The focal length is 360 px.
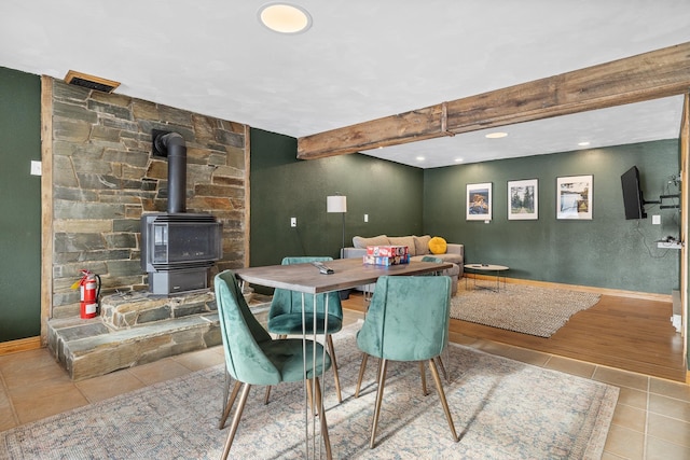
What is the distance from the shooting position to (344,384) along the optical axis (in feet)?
8.28

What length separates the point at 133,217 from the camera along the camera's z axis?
3.65 meters

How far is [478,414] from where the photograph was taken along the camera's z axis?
7.01 feet

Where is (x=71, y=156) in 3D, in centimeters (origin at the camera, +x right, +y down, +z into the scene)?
(-248, -67, 327)

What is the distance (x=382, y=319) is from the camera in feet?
6.12

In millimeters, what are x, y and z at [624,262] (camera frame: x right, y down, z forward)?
(4444, 514, 5723)

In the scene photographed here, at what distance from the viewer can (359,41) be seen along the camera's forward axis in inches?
97.4

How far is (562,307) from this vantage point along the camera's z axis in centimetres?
482

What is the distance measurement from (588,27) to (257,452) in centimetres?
312

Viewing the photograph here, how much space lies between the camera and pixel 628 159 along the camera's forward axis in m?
5.66

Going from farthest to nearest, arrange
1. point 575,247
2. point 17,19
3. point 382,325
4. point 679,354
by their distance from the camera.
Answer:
1. point 575,247
2. point 679,354
3. point 17,19
4. point 382,325

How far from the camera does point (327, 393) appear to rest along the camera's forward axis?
2383 millimetres

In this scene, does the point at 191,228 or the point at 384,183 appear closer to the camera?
the point at 191,228

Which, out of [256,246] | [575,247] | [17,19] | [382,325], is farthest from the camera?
[575,247]

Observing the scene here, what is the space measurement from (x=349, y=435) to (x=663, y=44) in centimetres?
325

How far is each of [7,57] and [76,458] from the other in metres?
2.99

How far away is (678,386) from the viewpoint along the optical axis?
2525mm

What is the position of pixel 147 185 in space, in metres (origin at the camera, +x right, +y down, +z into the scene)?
(-2.06, -0.46, 3.76)

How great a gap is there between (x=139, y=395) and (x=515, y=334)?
11.0ft

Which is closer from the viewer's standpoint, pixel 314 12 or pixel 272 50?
pixel 314 12

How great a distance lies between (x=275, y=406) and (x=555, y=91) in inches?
126

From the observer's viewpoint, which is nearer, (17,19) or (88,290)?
(17,19)

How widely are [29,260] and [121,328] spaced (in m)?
1.02
